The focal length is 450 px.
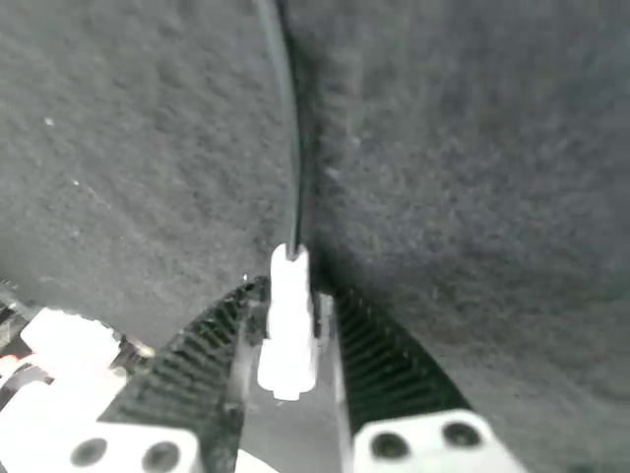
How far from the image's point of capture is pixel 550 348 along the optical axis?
0.301ft

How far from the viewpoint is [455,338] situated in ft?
0.335

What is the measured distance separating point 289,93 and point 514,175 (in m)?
0.036

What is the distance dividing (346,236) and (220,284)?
5.4 cm

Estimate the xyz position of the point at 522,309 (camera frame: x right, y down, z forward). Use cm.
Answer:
(4.1, 1.5, 8.7)

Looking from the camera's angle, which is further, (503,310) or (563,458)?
(563,458)

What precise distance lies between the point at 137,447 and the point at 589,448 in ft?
0.362

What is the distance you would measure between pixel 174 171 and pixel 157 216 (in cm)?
2.1

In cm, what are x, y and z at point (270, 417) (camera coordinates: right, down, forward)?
(-1.9, 8.9, 21.3)

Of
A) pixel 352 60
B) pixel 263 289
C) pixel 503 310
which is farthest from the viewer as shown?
pixel 263 289

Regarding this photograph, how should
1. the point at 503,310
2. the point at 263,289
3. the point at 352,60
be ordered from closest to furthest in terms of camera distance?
the point at 352,60 < the point at 503,310 < the point at 263,289

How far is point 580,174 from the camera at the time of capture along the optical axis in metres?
0.062

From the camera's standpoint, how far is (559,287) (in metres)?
0.079

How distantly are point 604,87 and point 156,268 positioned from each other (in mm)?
124

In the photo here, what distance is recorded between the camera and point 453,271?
0.086 meters

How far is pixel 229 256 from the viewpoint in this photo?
0.116 meters

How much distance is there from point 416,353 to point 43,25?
3.83 inches

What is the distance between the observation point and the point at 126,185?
110 millimetres

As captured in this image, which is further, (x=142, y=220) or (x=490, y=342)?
(x=142, y=220)

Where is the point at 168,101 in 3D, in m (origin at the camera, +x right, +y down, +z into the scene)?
(-0.026, -0.024, 0.083)

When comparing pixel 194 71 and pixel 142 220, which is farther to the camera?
pixel 142 220

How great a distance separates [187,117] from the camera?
8.5 cm

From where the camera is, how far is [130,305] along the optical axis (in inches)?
6.92
